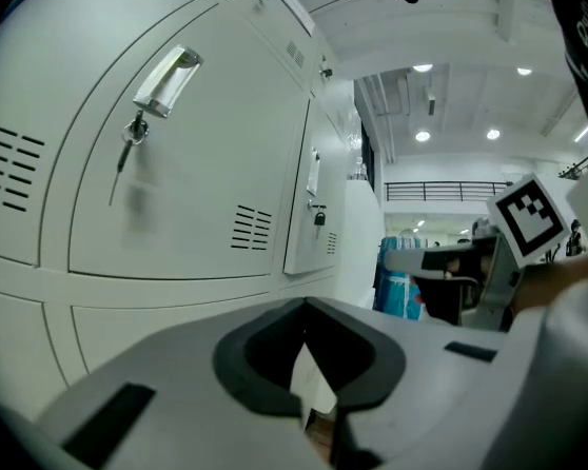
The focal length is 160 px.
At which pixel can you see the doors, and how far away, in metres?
(196, 162), 0.156 metres

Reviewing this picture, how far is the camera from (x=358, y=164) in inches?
31.89

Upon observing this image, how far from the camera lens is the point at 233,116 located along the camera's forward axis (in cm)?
18.0

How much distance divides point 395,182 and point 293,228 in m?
6.252

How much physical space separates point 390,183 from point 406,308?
5.236m

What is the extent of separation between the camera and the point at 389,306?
1.373m

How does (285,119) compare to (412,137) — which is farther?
(412,137)

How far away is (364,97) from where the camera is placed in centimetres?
296.5

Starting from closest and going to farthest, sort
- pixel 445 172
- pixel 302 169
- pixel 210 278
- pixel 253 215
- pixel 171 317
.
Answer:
pixel 171 317, pixel 210 278, pixel 253 215, pixel 302 169, pixel 445 172

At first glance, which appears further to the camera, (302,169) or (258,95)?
(302,169)

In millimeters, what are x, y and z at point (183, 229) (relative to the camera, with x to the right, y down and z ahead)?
(-120, -4, 155)

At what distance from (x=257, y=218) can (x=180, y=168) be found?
12.7 cm

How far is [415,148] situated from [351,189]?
20.554ft

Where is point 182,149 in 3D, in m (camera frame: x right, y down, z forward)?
(-0.123, -0.091, 0.140)

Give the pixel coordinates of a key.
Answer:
[134,134]

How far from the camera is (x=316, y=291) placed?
1.370ft

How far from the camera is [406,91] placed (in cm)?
265.1

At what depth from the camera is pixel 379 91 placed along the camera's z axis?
112.02 inches

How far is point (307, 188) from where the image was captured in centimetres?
31.8
